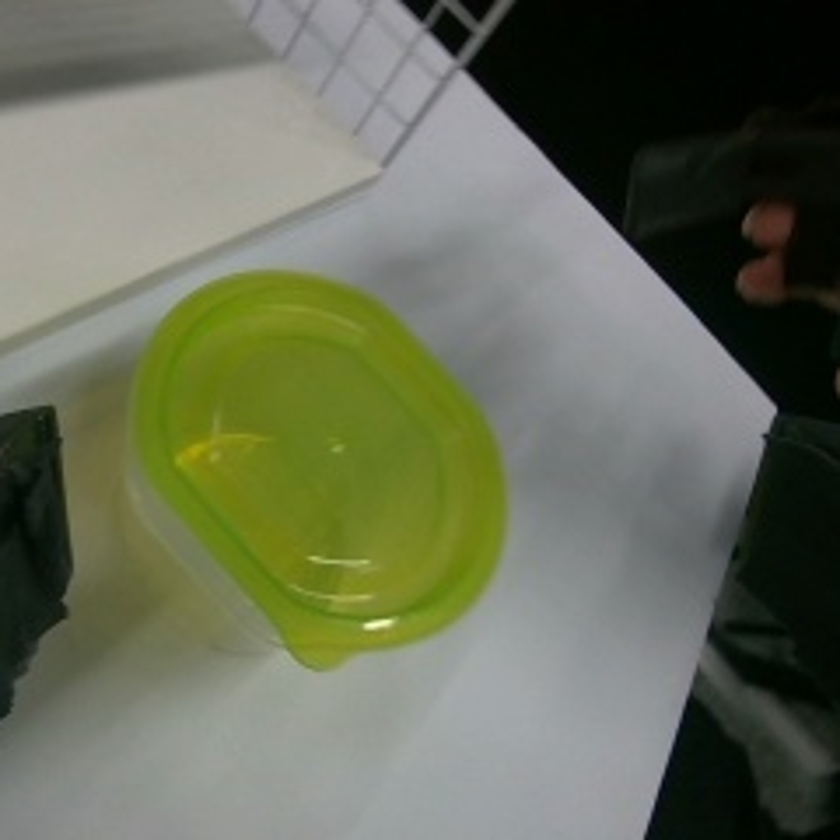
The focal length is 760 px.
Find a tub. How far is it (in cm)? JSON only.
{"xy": [320, 467], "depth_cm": 18.8}
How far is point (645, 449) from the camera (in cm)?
38.1
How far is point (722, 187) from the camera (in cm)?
23.5
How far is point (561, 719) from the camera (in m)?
0.26
